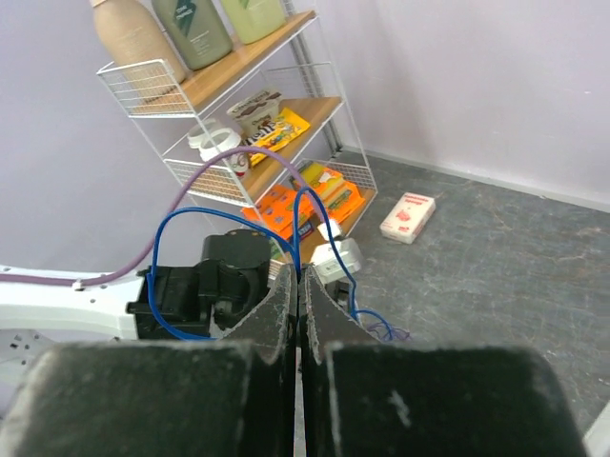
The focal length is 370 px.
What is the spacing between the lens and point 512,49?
1.936 ft

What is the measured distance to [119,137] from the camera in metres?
0.72

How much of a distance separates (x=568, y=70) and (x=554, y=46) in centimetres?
4.4

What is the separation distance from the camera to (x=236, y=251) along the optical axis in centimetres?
36.6

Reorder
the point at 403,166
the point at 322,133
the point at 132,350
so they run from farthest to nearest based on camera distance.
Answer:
the point at 322,133
the point at 403,166
the point at 132,350

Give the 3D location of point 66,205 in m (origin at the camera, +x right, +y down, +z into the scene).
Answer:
(-0.446, -0.045, 0.694)

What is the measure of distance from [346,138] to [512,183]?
46.0 cm

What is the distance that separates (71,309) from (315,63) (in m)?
0.77

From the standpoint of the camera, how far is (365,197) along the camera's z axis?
858 mm

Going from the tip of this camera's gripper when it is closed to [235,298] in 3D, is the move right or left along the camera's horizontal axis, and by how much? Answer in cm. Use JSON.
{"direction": "left", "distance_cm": 6.5}

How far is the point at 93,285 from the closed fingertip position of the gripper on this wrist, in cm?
32.3

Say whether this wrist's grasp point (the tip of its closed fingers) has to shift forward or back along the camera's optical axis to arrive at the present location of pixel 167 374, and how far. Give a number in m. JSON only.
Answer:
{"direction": "back", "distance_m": 0.117}

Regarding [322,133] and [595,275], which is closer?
[595,275]

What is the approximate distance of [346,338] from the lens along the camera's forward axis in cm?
8.1

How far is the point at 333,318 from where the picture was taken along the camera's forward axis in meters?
0.09

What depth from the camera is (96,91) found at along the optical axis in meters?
0.67

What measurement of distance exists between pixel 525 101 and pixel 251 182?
0.49m

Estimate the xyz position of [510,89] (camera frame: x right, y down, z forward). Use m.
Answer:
(0.356, -0.241, 0.635)

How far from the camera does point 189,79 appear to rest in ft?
1.97

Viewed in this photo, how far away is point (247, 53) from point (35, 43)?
0.34 meters

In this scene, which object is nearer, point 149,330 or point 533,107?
point 149,330

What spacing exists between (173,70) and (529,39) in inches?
21.82

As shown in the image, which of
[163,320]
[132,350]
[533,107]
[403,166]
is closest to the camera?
[132,350]

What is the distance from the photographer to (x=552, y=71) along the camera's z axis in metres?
0.57

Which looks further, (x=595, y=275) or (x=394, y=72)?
(x=394, y=72)

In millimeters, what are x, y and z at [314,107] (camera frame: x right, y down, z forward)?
(21, -237, 722)

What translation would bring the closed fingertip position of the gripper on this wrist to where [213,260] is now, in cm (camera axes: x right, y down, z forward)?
(-8.4, 1.2, 21.2)
